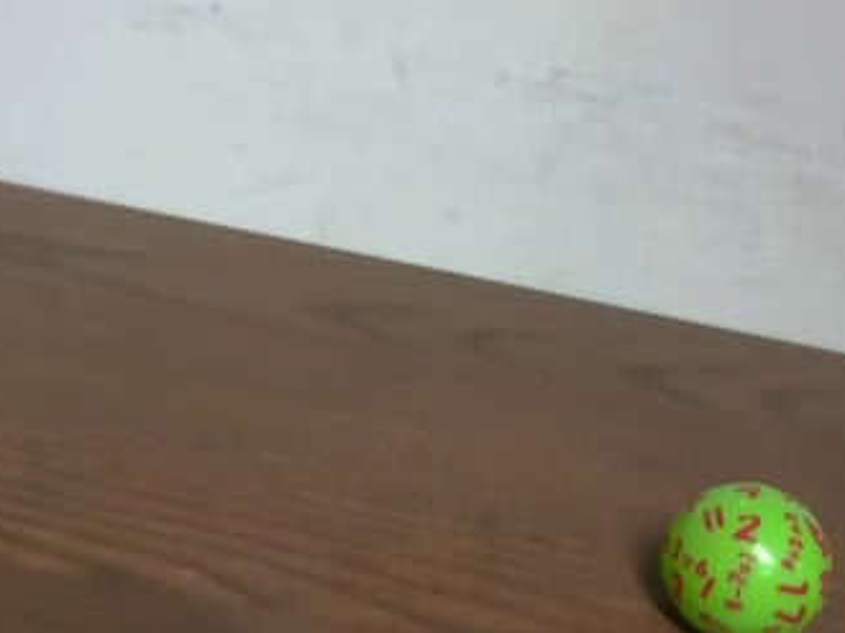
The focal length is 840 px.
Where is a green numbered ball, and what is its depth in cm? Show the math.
Pixel: (748, 549)
Edge pixels: (693, 510), (807, 624)
Span in the image = sqrt((807 - 693)^2 + (624 - 510)^2) = 161 px
Actual span: about 6.0 cm
Depth = focal length * actual span / span in the image = 840 * 6.0 / 161 = 31.3 cm
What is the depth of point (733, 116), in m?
0.538
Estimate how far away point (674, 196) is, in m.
0.568
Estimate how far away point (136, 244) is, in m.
0.544
